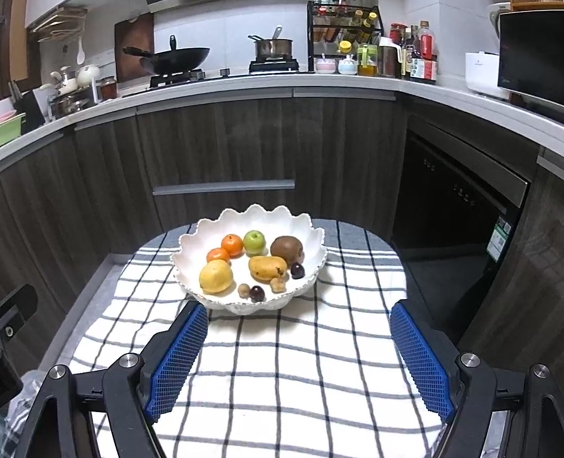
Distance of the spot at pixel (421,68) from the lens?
77.7 centimeters
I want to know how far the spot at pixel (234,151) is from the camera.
97.3 centimeters
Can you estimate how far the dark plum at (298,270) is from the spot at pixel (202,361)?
22.7 centimeters
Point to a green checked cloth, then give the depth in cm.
no green checked cloth visible
